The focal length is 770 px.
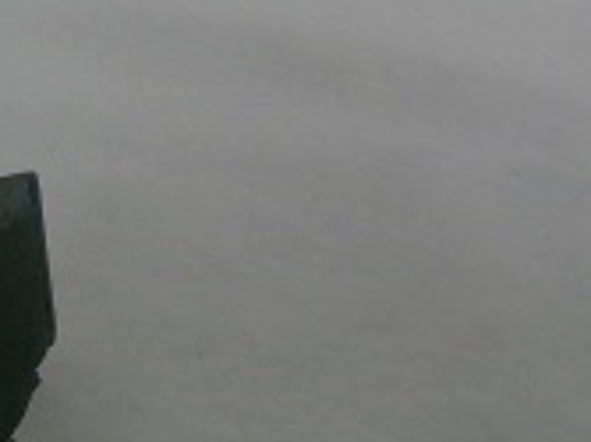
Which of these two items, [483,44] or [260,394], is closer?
[260,394]

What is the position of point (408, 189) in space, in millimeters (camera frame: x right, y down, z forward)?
(21, -6, 140)

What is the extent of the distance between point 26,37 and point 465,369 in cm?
9.6

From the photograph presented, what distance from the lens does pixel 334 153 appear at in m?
0.140

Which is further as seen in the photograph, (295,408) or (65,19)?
(65,19)

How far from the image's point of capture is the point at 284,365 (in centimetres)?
12.0

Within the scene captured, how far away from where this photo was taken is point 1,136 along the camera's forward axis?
12.8 cm

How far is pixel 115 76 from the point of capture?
0.138 meters

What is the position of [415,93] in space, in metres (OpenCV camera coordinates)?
(0.024, -0.025, 0.151)

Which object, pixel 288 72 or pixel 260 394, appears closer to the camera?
pixel 260 394

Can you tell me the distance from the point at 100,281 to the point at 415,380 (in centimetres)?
5.2

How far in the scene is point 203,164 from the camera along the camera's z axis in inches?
5.26

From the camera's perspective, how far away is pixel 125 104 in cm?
13.6

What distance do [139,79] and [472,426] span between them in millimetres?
83

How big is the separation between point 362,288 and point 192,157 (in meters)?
0.037

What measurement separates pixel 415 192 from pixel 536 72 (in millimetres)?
45

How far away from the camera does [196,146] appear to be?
0.135m

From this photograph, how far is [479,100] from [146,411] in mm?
89

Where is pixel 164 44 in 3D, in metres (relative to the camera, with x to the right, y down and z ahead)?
(-0.025, -0.033, 0.144)

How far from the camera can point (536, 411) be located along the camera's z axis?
4.94 inches

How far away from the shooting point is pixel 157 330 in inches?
4.65

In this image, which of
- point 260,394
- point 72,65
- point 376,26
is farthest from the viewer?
point 376,26

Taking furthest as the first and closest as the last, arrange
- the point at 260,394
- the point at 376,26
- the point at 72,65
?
1. the point at 376,26
2. the point at 72,65
3. the point at 260,394
